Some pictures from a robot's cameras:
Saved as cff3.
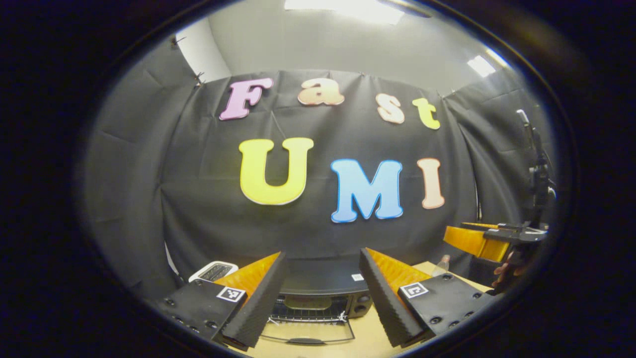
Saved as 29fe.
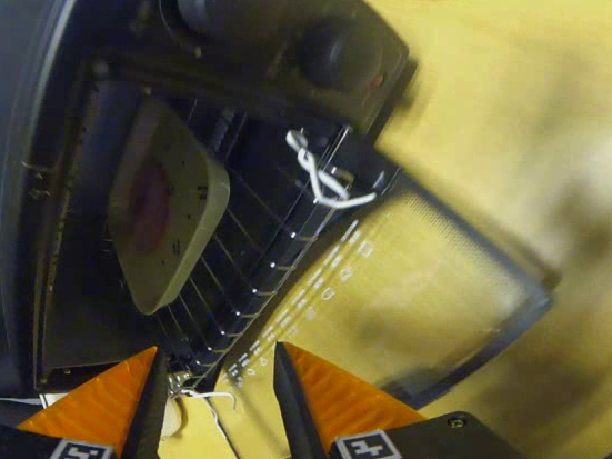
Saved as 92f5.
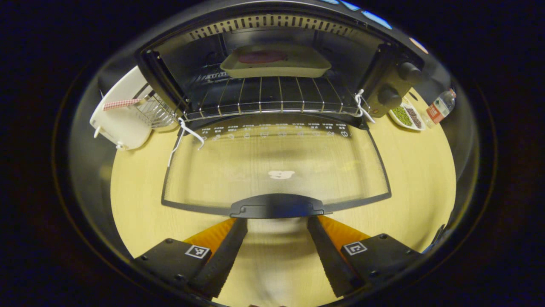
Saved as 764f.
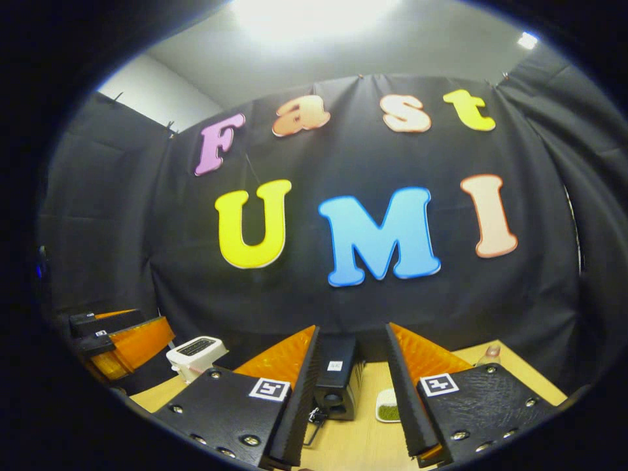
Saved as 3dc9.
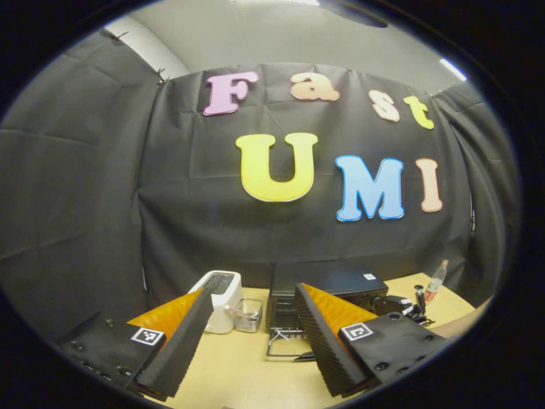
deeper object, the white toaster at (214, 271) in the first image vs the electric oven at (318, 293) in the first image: the white toaster
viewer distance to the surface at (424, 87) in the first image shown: 59.6 cm
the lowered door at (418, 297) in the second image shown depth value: 19.3 cm
